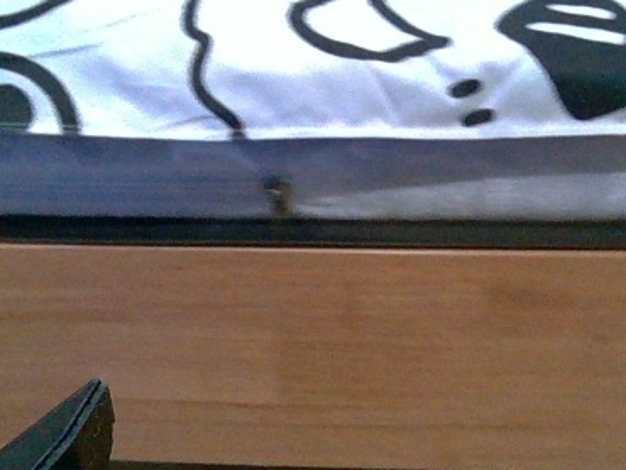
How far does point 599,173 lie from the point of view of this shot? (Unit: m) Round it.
0.31
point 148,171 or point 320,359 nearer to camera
point 148,171
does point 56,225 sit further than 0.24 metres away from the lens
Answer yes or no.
Yes
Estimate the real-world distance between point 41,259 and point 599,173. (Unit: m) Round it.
0.27
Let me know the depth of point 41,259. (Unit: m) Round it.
0.34
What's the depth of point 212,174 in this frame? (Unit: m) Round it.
0.32
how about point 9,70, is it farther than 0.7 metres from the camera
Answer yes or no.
No
